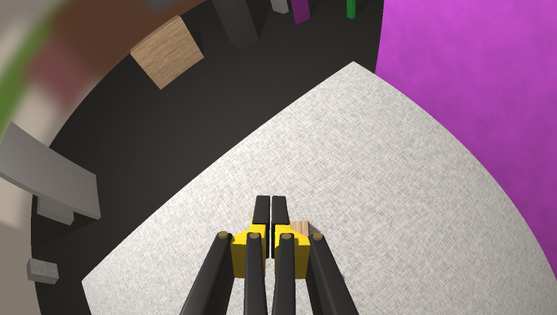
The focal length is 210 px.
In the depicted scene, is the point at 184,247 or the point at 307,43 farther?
the point at 307,43

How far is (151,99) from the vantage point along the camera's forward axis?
6.653 feet

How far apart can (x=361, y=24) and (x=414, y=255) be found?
237.2 cm

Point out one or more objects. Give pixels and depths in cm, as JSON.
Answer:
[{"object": "cube", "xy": [301, 227], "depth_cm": 31.3}]

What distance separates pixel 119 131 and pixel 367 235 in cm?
261.3

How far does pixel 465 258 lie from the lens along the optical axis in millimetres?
237

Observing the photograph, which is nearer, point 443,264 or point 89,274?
point 443,264

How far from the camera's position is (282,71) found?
5.632 feet

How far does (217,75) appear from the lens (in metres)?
1.894

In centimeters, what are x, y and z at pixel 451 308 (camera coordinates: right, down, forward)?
(29.9, 26.2, 20.5)

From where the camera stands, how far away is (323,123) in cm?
41.6

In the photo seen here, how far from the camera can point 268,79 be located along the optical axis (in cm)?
170.4

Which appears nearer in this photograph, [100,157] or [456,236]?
[456,236]

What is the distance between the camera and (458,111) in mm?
410

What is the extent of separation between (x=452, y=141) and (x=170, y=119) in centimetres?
202.3

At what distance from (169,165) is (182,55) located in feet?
4.126

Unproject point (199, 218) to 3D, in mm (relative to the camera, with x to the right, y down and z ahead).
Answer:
(-156, 120, 382)

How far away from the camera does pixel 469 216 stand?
0.871 feet
